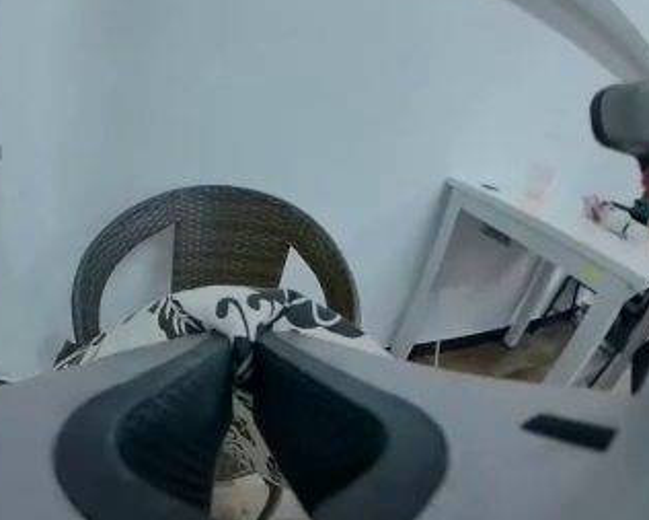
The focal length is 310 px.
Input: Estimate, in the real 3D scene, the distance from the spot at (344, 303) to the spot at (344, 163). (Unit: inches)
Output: about 14.7 inches
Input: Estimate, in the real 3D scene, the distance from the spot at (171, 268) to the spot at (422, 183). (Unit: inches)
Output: about 29.1 inches
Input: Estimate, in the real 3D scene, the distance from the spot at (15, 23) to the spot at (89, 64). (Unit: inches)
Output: about 7.4 inches
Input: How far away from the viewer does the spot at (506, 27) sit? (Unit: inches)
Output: about 30.4 inches
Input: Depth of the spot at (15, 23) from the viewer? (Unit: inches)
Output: about 10.3 inches
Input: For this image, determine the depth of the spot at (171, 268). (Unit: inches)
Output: about 27.1 inches
